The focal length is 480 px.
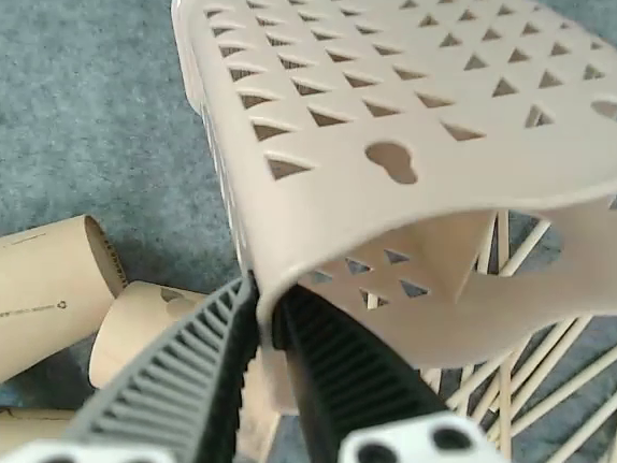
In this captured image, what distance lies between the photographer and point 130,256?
26.0 centimetres

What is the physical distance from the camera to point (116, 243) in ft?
0.85

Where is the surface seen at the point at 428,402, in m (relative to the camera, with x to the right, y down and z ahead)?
(0.021, 0.030, 0.084)

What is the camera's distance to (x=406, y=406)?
83mm

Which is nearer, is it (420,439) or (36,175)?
(420,439)

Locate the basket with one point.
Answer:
[422, 109]

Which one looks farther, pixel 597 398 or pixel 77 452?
pixel 597 398

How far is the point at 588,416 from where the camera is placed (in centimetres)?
27.0

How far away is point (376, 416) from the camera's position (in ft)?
0.27

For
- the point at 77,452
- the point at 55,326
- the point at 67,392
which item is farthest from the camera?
the point at 67,392

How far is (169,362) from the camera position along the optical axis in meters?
0.09

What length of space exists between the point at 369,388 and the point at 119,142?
0.717 feet

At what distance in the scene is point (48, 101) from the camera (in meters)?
0.26

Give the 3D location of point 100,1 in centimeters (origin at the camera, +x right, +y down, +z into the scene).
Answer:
(-11.1, -12.3, 26.0)

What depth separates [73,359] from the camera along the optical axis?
25.7cm

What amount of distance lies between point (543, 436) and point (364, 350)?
22.7cm

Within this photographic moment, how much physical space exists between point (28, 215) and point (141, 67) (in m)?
0.10

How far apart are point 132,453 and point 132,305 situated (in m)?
0.15
